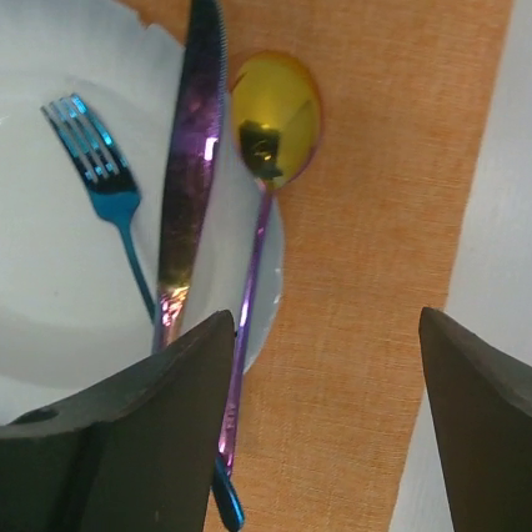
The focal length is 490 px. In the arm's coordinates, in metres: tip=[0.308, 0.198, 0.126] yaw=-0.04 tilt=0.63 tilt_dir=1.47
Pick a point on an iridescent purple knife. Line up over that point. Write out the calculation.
Iridescent purple knife: pixel (201, 88)
Going straight down, the gripper lands at: (318, 248)
Gap right in the picture ~ -0.045 m
Gap up in the picture ~ 0.074 m
Picture right, in the arm's axes = (cos(yaw), sin(yaw)) = (cos(-0.04), sin(-0.04)) = (0.999, -0.040)
Picture up, in the arm's axes = (-sin(yaw), cos(yaw)) = (0.040, 0.999)
Move = gap right * picture right + gap up * picture up = -0.045 * (0.999, -0.040) + 0.074 * (0.040, 0.999) = (-0.042, 0.076) m
New position = tip + move = (0.308, 0.198) + (-0.042, 0.076) = (0.266, 0.274) m
Length of the move = sqrt((-0.042)**2 + 0.076**2) = 0.087 m
Lined up to begin with (within 0.02 m)? 0.087 >= 0.02, so no
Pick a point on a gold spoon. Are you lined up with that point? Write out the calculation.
Gold spoon: pixel (276, 113)
Going straight down, the gripper lands at: (318, 248)
Gap right in the picture ~ -0.017 m
Gap up in the picture ~ 0.064 m
Picture right, in the arm's axes = (cos(yaw), sin(yaw)) = (cos(-0.04), sin(-0.04)) = (0.999, -0.040)
Picture up, in the arm's axes = (-sin(yaw), cos(yaw)) = (0.040, 0.999)
Move = gap right * picture right + gap up * picture up = -0.017 * (0.999, -0.040) + 0.064 * (0.040, 0.999) = (-0.014, 0.065) m
New position = tip + move = (0.308, 0.198) + (-0.014, 0.065) = (0.294, 0.263) m
Length of the move = sqrt((-0.014)**2 + 0.065**2) = 0.066 m
Lined up (within 0.02 m)? 0.066 >= 0.02, so no
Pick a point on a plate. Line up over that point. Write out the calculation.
Plate: pixel (38, 316)
Going straight down, the gripper lands at: (318, 248)
Gap right in the picture ~ -0.143 m
Gap up in the picture ~ -0.032 m
Picture right, in the arm's axes = (cos(yaw), sin(yaw)) = (cos(-0.04), sin(-0.04)) = (0.999, -0.040)
Picture up, in the arm's axes = (-sin(yaw), cos(yaw)) = (0.040, 0.999)
Move = gap right * picture right + gap up * picture up = -0.143 * (0.999, -0.040) + (-0.032) * (0.040, 0.999) = (-0.144, -0.026) m
New position = tip + move = (0.308, 0.198) + (-0.144, -0.026) = (0.164, 0.172) m
Length of the move = sqrt((-0.144)**2 + (-0.026)**2) = 0.146 m
Lined up to begin with (within 0.02 m)? 0.146 >= 0.02, so no
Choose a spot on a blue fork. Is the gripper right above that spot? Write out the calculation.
Blue fork: pixel (96, 156)
Going straight down, the gripper lands at: (318, 248)
Gap right in the picture ~ -0.102 m
Gap up in the picture ~ 0.048 m
Picture right, in the arm's axes = (cos(yaw), sin(yaw)) = (cos(-0.04), sin(-0.04)) = (0.999, -0.040)
Picture up, in the arm's axes = (-sin(yaw), cos(yaw)) = (0.040, 0.999)
Move = gap right * picture right + gap up * picture up = -0.102 * (0.999, -0.040) + 0.048 * (0.040, 0.999) = (-0.100, 0.052) m
New position = tip + move = (0.308, 0.198) + (-0.100, 0.052) = (0.208, 0.250) m
Length of the move = sqrt((-0.100)**2 + 0.052**2) = 0.113 m
Lined up (within 0.02 m)? 0.113 >= 0.02, so no
